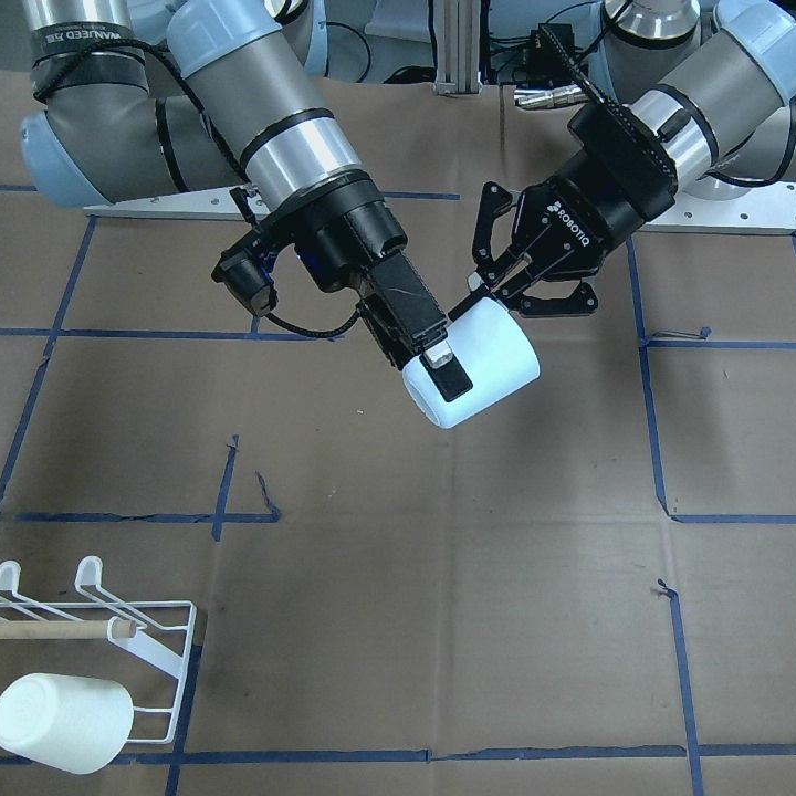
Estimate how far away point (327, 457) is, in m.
0.886
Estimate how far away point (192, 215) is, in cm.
104.7
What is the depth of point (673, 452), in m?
0.909
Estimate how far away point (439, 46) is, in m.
1.122
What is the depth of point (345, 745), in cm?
73.7
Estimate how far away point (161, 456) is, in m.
0.872
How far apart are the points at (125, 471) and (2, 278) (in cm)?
34.3
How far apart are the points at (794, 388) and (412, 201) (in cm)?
57.4
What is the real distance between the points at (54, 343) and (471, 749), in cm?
69.1
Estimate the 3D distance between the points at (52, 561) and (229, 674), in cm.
23.3
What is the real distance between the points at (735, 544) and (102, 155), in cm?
71.6
